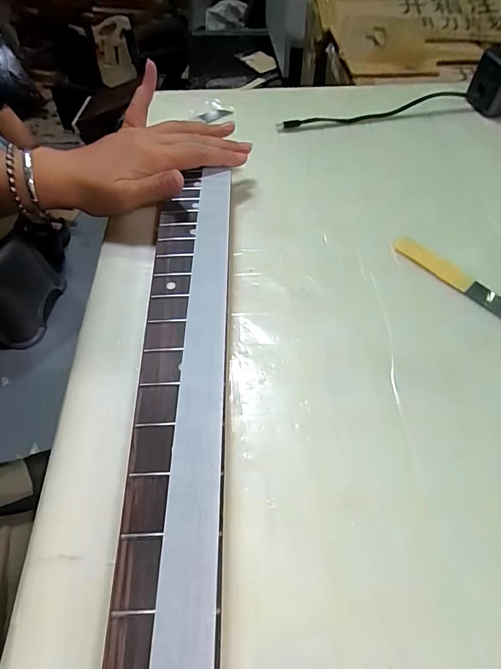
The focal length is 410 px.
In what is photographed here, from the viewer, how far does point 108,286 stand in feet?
1.010

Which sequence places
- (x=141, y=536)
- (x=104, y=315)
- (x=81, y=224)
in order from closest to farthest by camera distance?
(x=141, y=536) → (x=104, y=315) → (x=81, y=224)

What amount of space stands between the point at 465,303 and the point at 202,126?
0.842 feet

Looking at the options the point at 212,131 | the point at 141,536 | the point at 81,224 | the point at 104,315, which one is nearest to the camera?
the point at 141,536

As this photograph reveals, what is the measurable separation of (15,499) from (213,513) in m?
0.285

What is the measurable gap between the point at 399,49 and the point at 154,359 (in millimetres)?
584

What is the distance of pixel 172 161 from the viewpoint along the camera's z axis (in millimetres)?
319

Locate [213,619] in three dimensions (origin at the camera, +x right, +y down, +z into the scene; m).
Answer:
(-0.015, 0.113, 0.163)

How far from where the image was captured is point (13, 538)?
0.362 meters

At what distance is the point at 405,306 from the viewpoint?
29.8 centimetres

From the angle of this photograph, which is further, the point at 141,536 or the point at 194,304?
the point at 194,304

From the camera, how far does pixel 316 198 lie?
14.87 inches

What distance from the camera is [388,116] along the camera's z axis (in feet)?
1.409

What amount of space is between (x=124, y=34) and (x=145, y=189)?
7.400 ft

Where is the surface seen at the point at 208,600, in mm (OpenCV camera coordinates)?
(-17, 108, 166)

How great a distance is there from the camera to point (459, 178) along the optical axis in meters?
0.387

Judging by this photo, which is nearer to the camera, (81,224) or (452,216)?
(452,216)

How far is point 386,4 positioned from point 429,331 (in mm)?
644

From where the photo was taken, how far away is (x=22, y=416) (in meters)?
1.121

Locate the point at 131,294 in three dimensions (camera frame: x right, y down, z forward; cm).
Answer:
(-8.8, -3.0, 30.4)

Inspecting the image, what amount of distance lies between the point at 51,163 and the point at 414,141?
338 mm

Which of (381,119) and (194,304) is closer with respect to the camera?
(194,304)

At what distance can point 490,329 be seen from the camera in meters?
0.281
